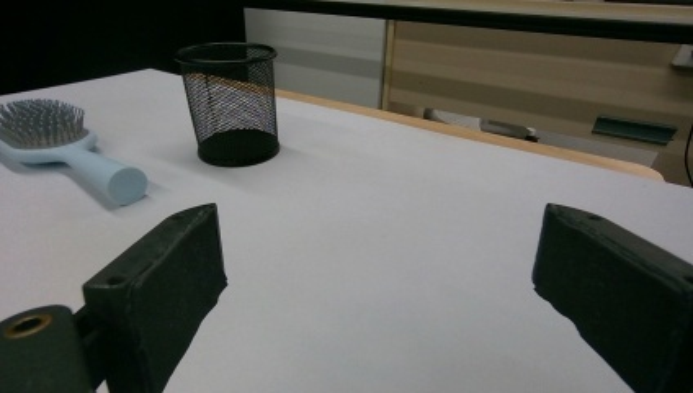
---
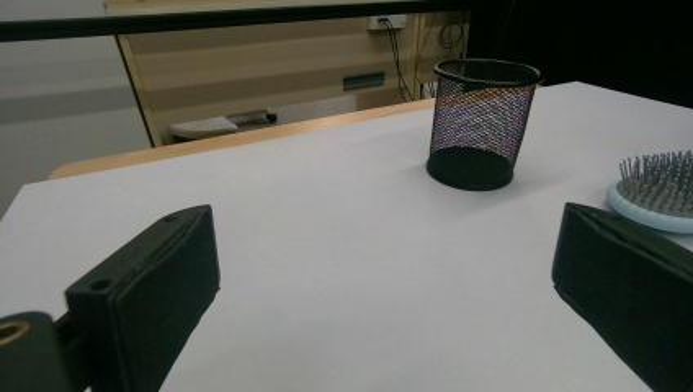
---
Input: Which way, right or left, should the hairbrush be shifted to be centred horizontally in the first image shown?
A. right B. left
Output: A. right
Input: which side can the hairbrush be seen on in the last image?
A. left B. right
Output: B. right
